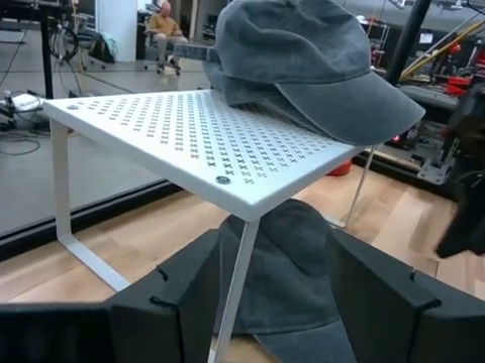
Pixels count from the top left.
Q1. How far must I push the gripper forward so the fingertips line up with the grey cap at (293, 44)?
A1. Roughly 8.8 in

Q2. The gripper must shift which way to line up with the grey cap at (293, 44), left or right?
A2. Right

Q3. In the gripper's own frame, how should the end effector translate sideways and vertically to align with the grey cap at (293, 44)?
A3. Right 1.3 in, then up 2.9 in

